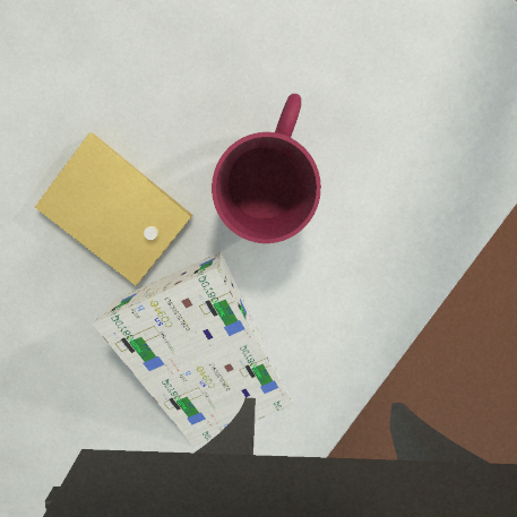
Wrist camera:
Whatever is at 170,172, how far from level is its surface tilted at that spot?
about 0°
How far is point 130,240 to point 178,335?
about 8.7 cm
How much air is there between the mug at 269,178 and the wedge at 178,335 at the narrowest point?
about 2.9 cm
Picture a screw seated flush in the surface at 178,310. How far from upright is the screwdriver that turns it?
about 26°
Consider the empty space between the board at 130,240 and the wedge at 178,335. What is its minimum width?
about 0.4 cm
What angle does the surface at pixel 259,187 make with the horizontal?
about 0°
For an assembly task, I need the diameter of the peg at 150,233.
about 1.0 cm
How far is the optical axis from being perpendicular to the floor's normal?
about 80°
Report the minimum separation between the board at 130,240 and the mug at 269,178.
about 3.0 cm
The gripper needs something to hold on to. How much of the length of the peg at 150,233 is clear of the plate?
about 0.7 cm
